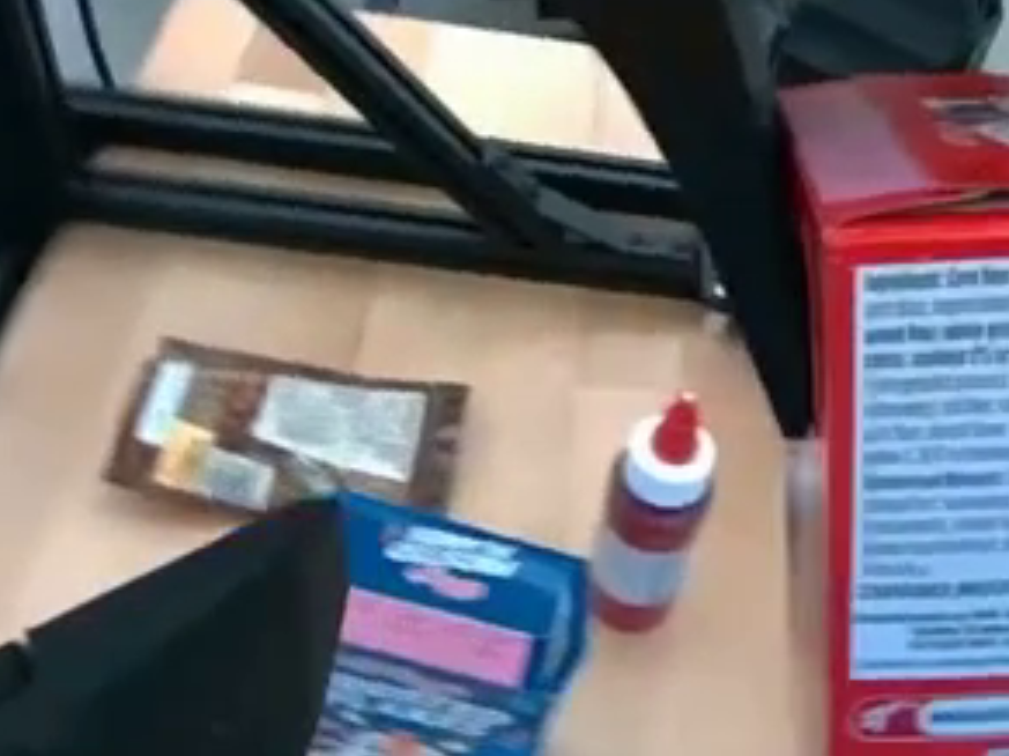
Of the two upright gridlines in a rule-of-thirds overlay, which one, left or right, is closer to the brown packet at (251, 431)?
left
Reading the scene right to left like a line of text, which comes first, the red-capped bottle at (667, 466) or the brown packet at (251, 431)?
the red-capped bottle
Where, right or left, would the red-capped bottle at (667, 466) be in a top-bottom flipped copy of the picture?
right
